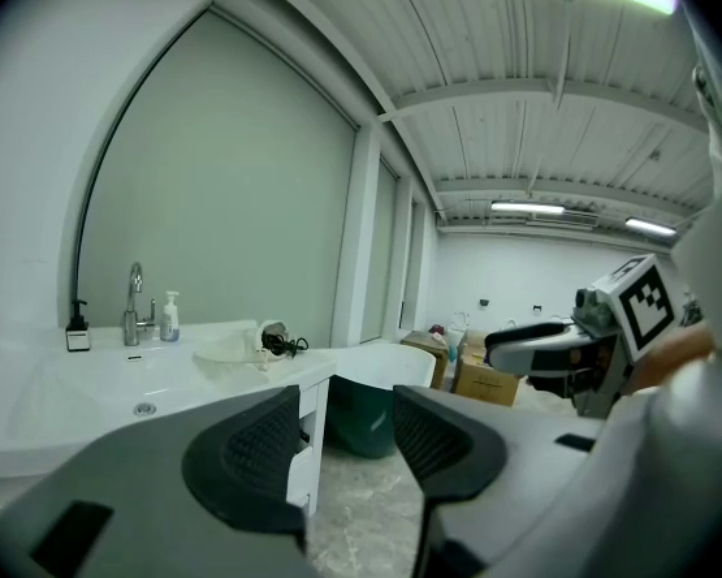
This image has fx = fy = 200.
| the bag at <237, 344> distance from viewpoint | 57 cm. |
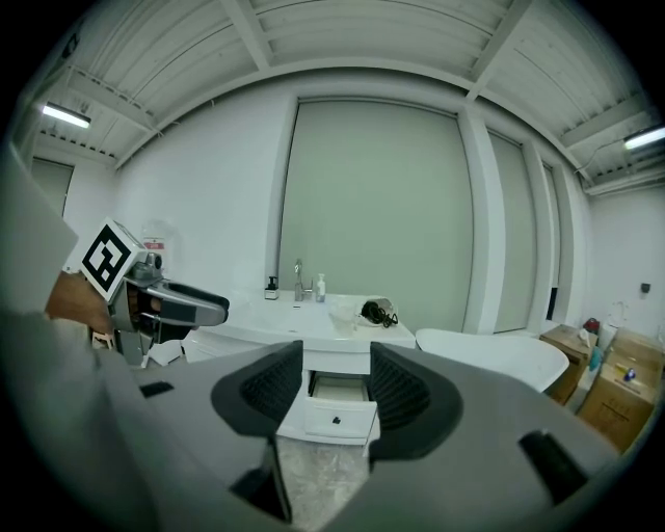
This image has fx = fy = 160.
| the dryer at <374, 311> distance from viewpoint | 70 cm. |
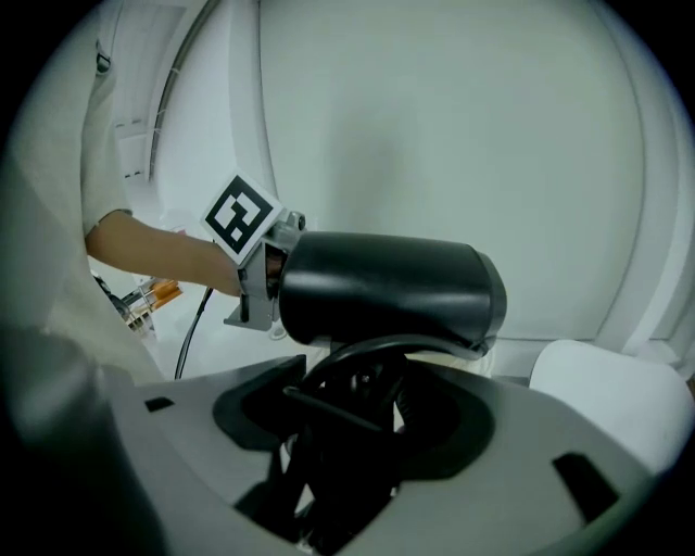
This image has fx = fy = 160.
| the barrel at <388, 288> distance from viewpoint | 9 cm. |
